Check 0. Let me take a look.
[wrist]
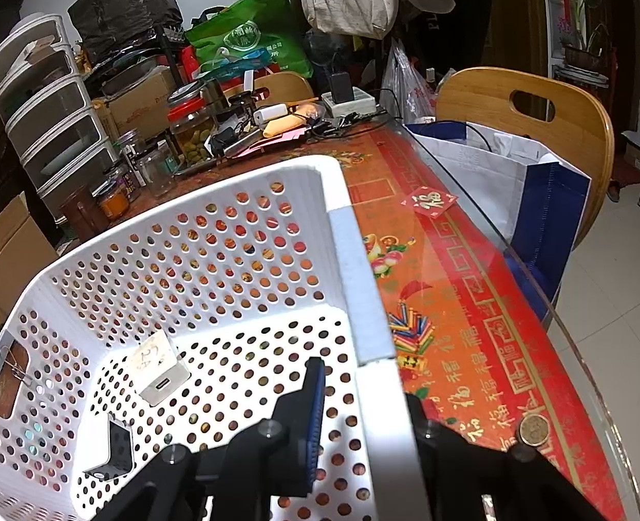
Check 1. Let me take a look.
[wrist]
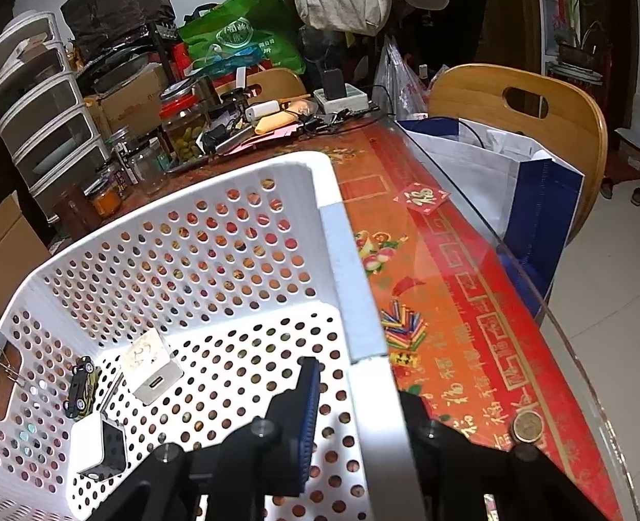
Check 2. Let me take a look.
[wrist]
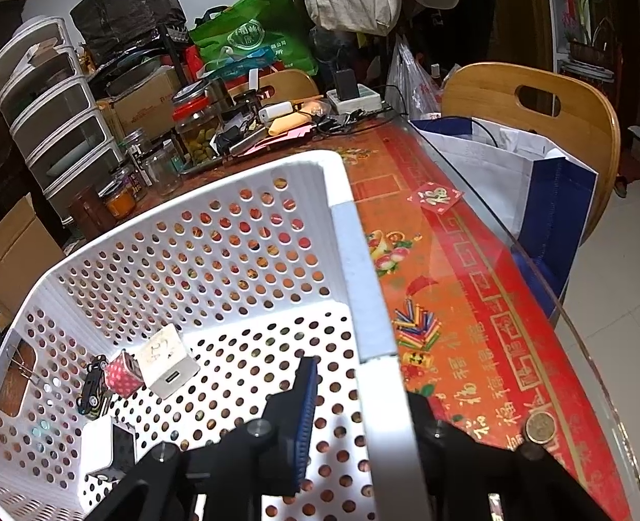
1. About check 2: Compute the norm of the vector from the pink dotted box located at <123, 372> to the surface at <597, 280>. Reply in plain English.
Straight line: 151.7 cm.
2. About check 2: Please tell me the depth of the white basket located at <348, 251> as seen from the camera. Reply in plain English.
Its depth is about 10.4 cm.
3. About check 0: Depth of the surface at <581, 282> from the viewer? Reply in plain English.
Close to 99.5 cm.
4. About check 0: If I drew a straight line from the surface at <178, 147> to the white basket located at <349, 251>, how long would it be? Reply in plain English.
roughly 69.3 cm
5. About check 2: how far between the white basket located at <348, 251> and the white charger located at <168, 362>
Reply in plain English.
approx 19.2 cm
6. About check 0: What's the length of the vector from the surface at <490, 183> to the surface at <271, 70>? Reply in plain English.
87.9 cm
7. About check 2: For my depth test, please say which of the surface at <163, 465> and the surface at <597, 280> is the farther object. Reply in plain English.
Farther: the surface at <597, 280>
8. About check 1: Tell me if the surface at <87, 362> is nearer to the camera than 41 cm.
yes
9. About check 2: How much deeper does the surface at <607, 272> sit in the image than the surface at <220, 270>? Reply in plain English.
Roughly 71.5 cm farther from the camera.
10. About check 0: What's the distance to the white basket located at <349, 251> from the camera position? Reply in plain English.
I'd say 10.6 cm.
